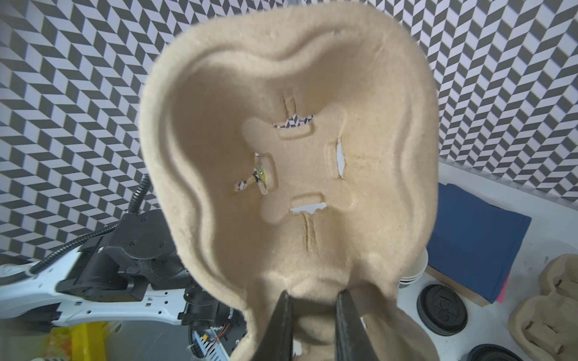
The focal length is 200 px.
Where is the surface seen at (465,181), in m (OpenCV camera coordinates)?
(0.492, -0.014, 0.599)

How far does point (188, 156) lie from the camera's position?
0.069m

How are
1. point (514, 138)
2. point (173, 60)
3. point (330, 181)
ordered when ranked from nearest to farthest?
point (173, 60) < point (330, 181) < point (514, 138)

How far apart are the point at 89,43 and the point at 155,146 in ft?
2.019

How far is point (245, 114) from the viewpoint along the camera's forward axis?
8.5 cm

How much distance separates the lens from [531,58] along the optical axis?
386mm

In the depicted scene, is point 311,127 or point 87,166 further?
point 87,166

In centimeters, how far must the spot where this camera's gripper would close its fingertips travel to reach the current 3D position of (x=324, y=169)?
6.0

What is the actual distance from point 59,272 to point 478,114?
32.60 inches

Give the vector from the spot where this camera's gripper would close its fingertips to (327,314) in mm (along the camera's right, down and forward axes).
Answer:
(7, -2, -11)

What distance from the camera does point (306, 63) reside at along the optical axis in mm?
64

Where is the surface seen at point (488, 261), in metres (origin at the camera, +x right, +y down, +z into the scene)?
(0.396, 0.146, 0.421)

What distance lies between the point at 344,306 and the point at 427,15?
601mm

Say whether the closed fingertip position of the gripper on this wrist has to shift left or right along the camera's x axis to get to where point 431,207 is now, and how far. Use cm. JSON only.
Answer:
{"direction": "right", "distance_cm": 4.5}

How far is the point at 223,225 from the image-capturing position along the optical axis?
0.083 m

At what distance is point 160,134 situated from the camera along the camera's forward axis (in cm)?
6.3

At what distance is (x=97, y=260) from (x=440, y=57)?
2.394ft

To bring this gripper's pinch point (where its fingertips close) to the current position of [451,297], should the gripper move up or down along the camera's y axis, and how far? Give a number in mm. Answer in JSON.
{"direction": "down", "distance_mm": 165}

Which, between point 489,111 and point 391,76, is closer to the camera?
point 391,76

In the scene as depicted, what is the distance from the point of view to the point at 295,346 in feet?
0.285

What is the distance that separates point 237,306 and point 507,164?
726mm

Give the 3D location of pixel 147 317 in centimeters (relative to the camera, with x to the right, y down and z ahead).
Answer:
(-27.9, 22.6, 37.2)

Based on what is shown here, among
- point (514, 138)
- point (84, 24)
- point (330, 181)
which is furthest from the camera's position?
point (514, 138)

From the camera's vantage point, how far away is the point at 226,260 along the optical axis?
3.24 inches

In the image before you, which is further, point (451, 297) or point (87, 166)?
point (87, 166)

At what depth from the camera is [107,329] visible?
1.836 ft

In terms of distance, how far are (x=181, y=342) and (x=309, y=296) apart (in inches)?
24.32
